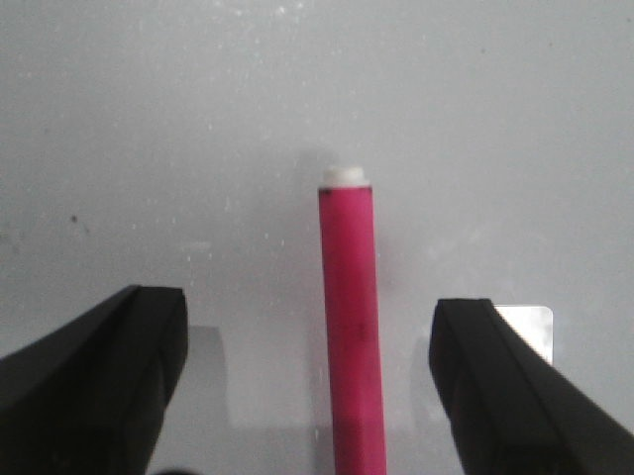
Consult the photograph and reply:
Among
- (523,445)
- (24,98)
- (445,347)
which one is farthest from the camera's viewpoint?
(24,98)

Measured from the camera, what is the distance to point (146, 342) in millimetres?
88

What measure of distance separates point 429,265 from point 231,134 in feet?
0.24

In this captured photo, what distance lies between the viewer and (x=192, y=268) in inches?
5.75

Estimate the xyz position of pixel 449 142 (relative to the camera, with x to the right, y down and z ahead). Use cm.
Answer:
(4.0, -2.2, 14.9)

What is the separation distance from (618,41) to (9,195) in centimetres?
18.9

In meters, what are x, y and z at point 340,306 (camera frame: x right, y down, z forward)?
(0.006, 0.026, 0.136)

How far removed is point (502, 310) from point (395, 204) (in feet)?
0.15

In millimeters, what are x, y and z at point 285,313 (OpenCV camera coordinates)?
(-10, 30, 148)

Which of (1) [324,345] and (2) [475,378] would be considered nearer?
(2) [475,378]

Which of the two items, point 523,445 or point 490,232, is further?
point 490,232

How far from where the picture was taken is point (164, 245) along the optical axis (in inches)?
5.72

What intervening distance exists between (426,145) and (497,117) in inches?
0.93

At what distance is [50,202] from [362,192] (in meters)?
0.09

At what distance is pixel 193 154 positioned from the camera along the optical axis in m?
0.14

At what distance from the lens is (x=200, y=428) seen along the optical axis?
148mm

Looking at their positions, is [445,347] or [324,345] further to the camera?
[324,345]

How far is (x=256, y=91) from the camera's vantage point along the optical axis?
0.476ft

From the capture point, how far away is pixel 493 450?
0.07m

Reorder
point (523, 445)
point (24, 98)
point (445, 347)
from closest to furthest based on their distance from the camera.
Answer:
1. point (523, 445)
2. point (445, 347)
3. point (24, 98)

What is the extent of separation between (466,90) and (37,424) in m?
0.14

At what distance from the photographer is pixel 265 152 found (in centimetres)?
14.6

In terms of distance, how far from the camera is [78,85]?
14.2 centimetres
